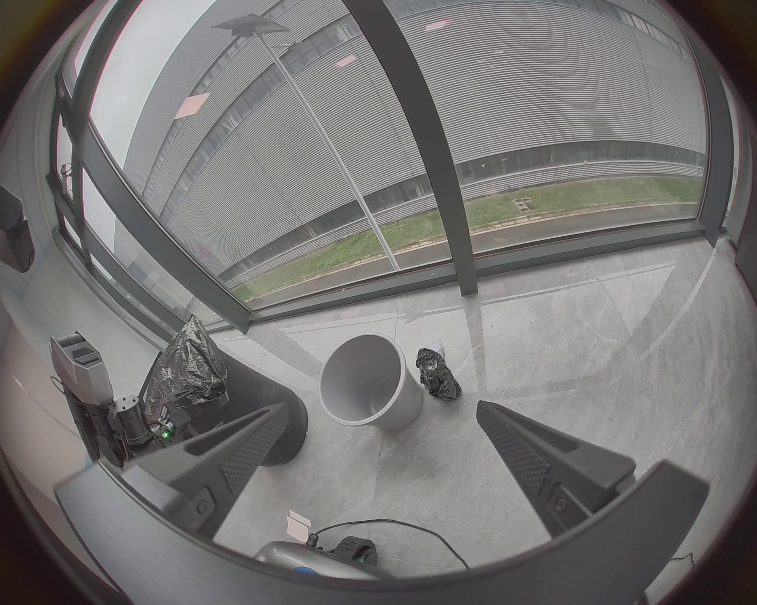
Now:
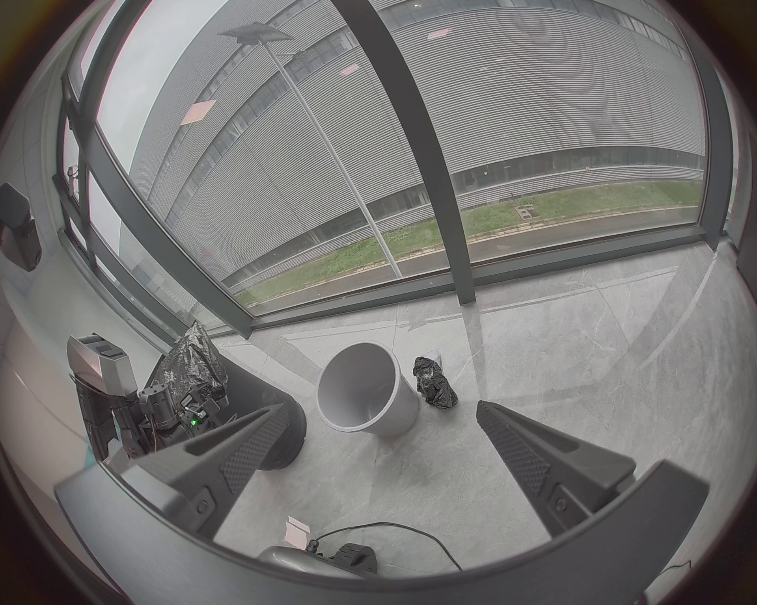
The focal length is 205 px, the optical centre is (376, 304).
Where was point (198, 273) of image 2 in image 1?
[194, 268]
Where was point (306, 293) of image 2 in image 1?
[305, 285]
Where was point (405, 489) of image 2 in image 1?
[410, 482]
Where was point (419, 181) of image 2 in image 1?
[418, 172]
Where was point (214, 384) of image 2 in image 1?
[213, 380]
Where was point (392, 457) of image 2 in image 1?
[396, 450]
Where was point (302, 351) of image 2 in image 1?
[301, 345]
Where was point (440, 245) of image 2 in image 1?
[439, 237]
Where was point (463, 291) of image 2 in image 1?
[466, 281]
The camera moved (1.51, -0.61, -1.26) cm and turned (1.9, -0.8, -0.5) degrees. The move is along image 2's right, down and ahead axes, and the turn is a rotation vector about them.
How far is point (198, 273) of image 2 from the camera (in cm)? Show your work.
In image 1: (194, 268)
Lens distortion: too large to triangulate
Depth ≈ 105.2 cm
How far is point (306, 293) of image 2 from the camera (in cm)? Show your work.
In image 1: (305, 285)
Lens distortion: small
With the camera's turn undone = (305, 285) rotated by (-1.9, 0.8, 0.5) degrees = (309, 291)
Disparity in x = 309 - 306 = 3 px, too small to triangulate
Depth ≈ 110.9 cm
